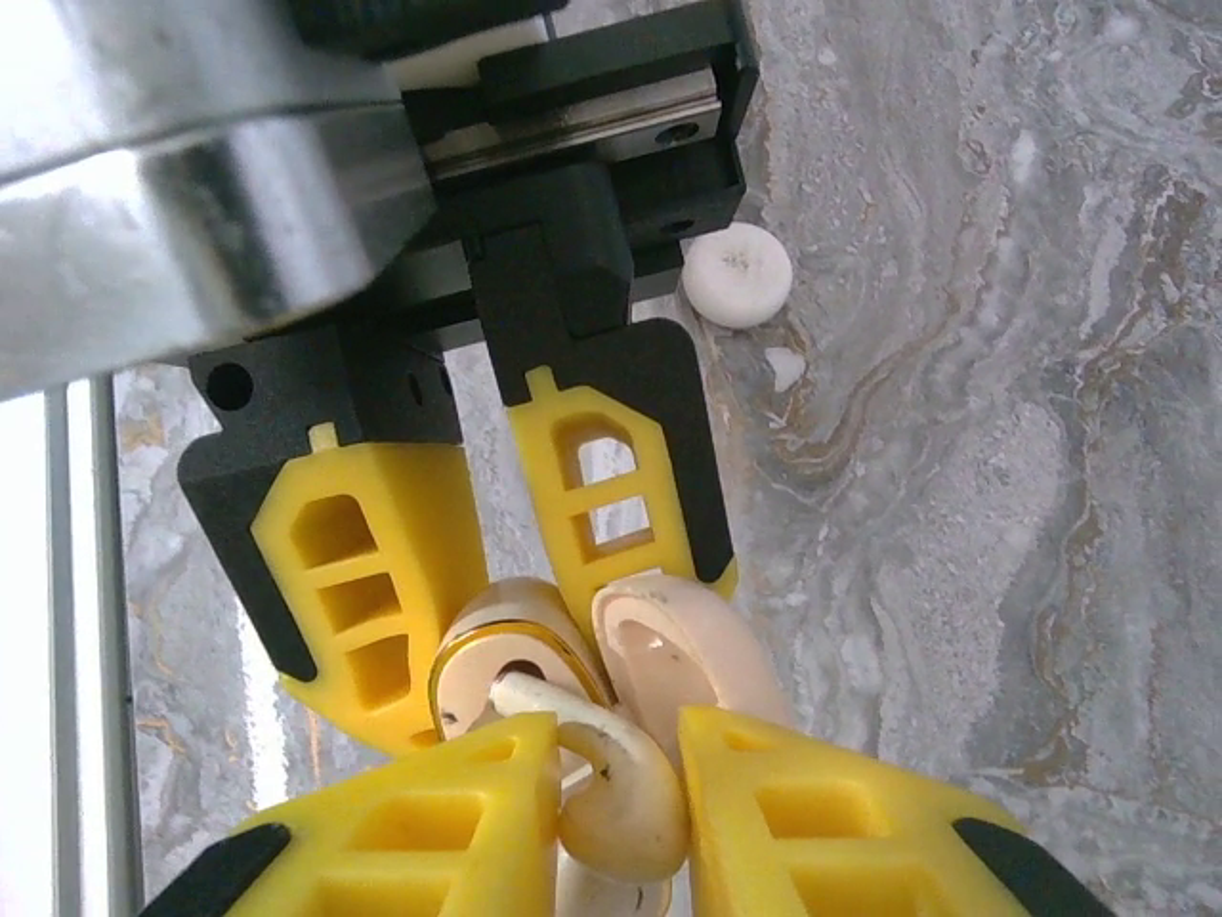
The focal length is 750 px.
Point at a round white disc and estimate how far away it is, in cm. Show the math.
Position in the image: (737, 274)
Opposite edges: (685, 297), (787, 258)
Apparent span = √((787 − 685)² + (297 − 258)²) = 109 px
True span ≈ 4.9 cm
Depth = focal length × true span / apparent span = 750 × 4.9 / 109 = 33.7 cm
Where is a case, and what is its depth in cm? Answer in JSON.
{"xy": [501, 660], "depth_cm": 9.3}
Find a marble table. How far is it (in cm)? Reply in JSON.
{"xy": [993, 478], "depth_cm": 33.3}
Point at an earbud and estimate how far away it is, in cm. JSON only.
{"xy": [621, 812], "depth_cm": 8.5}
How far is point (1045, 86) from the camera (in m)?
0.39
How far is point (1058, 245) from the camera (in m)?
0.37
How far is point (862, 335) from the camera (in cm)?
34.7
